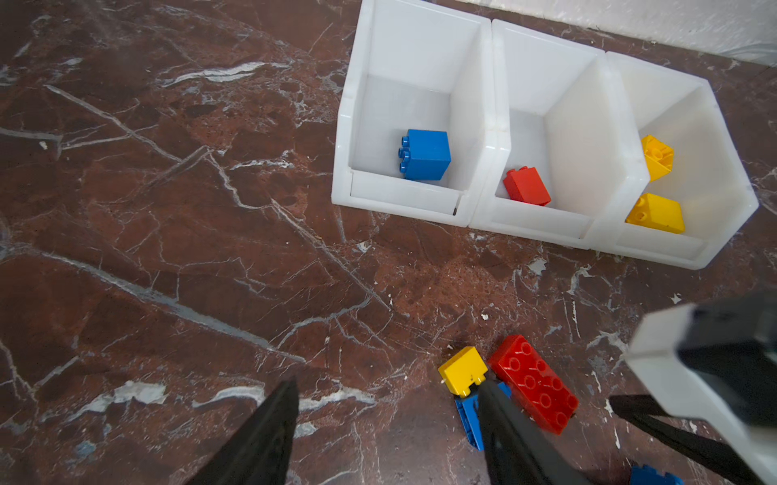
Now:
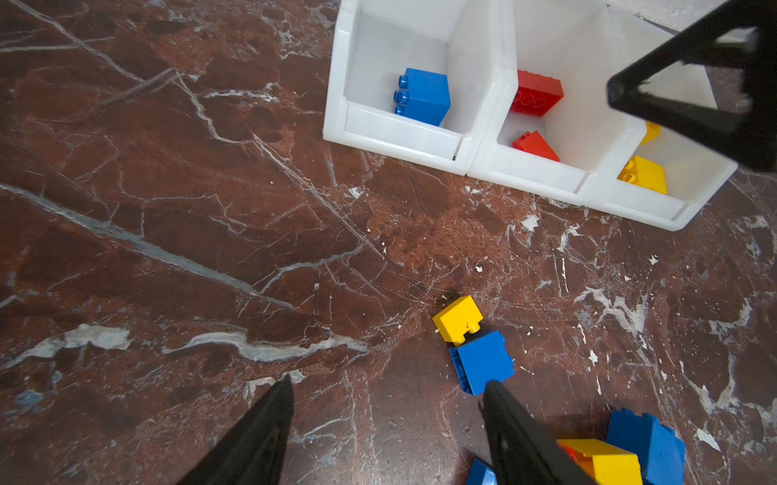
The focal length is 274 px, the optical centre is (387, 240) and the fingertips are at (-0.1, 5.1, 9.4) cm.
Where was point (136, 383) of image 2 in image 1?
[170, 435]
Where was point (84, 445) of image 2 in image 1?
out of view
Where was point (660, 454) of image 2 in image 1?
out of view
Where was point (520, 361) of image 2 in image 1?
[529, 411]
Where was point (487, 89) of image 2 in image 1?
[481, 151]
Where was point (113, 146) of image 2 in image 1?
[155, 220]
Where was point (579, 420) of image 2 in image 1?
[596, 476]
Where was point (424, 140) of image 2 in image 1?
[424, 199]
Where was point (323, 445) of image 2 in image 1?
out of view
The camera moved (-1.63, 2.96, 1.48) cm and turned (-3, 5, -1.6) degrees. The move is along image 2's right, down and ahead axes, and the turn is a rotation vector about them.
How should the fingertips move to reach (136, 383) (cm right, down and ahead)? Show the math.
Match in image 1: (170, 435)
Lens distortion: small, but non-square pixels can throw off triangulation
Depth by eye: about 16.0 cm
Right of the camera: about -14.7 cm
Down from the camera: about 7.9 cm
From the fingertips = (right, down, depth) - fingertips = (-14.7, 7.9, 16.0) - (-0.1, 5.1, 9.4) = (-14.6, 2.8, 6.6) cm
Between the fingers? no
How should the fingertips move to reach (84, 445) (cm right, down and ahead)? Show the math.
Match in image 1: out of view, so can't triangulate
Depth by eye: about 14.7 cm
Right of the camera: about -16.3 cm
Down from the camera: about 10.3 cm
From the fingertips = (right, down, depth) - fingertips = (-16.3, 10.3, 14.7) - (-0.1, 5.1, 9.4) = (-16.2, 5.2, 5.3) cm
Between the fingers? no
